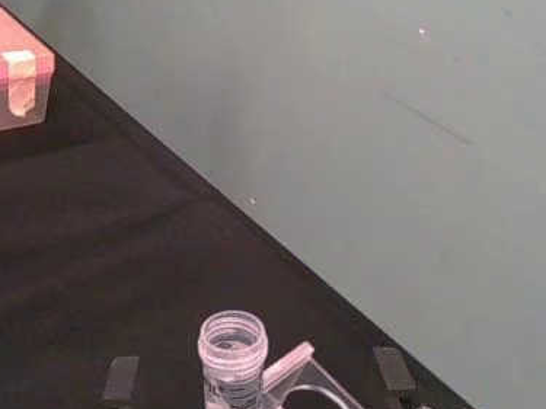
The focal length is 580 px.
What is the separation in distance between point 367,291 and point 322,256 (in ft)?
0.260

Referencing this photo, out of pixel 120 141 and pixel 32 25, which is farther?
pixel 32 25

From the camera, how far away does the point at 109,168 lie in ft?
1.264

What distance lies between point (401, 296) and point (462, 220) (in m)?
0.147

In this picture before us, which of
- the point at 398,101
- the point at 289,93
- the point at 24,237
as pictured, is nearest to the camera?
the point at 24,237

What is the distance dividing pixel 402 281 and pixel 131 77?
560 mm

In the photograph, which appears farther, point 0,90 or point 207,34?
point 207,34

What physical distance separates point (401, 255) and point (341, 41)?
28.1 cm

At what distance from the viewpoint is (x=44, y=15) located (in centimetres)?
107.9

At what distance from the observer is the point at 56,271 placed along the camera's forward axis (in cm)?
30.6

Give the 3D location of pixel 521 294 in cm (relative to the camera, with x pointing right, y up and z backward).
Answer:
(27.8, -10.0, -66.8)

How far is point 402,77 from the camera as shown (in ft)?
2.195

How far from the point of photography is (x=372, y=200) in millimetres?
751

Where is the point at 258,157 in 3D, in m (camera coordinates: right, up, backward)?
(-0.022, 0.070, -0.849)

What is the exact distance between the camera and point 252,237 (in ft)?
1.238

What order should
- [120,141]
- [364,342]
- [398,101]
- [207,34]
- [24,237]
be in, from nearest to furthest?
[24,237] → [364,342] → [120,141] → [398,101] → [207,34]

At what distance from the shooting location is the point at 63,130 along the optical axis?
400 millimetres

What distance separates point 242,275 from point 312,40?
45.9 cm

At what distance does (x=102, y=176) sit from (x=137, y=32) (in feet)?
2.028

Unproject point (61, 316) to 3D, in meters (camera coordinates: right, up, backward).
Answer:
(-0.107, -0.057, -0.285)

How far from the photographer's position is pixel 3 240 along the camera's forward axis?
30.9 cm

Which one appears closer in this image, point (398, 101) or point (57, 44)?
point (398, 101)

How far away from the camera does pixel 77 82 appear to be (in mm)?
453
